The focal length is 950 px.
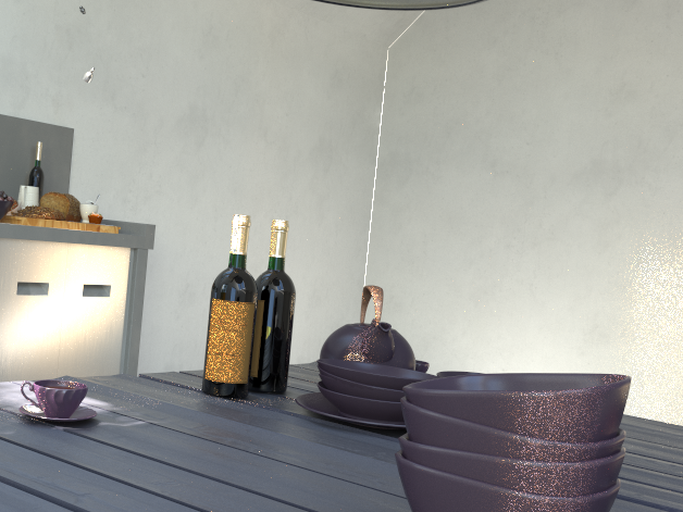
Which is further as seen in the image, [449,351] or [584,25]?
[449,351]

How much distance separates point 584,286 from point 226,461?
4251mm

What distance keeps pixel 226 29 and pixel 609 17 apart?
2072 millimetres

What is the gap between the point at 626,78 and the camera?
5.19m

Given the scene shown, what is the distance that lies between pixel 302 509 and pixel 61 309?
2552 millimetres

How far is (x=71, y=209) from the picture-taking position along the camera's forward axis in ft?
12.0

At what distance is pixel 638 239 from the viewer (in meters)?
5.11

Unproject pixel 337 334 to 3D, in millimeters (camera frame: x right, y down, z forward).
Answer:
(-13, 169, 2048)

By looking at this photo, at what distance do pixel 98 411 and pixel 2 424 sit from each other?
0.66ft

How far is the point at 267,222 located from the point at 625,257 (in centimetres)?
193

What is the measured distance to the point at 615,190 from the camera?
5.19 metres

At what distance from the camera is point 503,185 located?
5.56 metres

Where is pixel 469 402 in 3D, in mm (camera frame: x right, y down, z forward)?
(117, 138, 897)

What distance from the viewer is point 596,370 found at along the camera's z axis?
5200 mm

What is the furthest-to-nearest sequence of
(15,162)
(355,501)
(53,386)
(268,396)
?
(15,162) > (268,396) > (53,386) > (355,501)

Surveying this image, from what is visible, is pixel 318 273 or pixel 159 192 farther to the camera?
pixel 318 273

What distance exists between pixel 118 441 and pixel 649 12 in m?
4.55

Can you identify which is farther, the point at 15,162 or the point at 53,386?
the point at 15,162

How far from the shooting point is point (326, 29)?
18.1ft

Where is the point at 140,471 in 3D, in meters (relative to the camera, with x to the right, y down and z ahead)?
(-0.26, 0.27, 1.17)

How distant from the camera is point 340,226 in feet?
19.1

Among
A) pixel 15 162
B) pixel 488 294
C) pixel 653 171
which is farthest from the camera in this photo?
pixel 488 294

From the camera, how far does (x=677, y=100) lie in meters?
5.04
